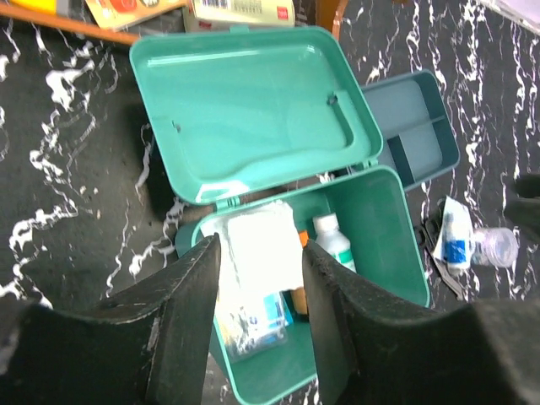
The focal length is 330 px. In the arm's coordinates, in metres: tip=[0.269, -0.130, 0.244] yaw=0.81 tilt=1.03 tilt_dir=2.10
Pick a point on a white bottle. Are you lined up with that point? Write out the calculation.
White bottle: pixel (331, 240)
Going straight down, the gripper lands at: (177, 241)
Offset right in the picture ≈ 0.175 m
Offset up in the picture ≈ 0.001 m
Picture right, in the arm's axes = (cos(yaw), sin(yaw)) = (cos(0.81), sin(0.81)) = (0.689, 0.724)
Picture up, in the arm's axes = (-sin(yaw), cos(yaw)) = (-0.724, 0.689)
Move = offset right × picture right + offset up × picture up = 0.175 × (0.689, 0.724) + 0.001 × (-0.724, 0.689) = (0.120, 0.127) m
New position = tip + move = (0.269, -0.130) + (0.120, 0.127) = (0.389, -0.003) m
Length of the move = √(0.120² + 0.127²) = 0.175 m
Lined up (within 0.02 m)? 0.175 ≥ 0.02, so no
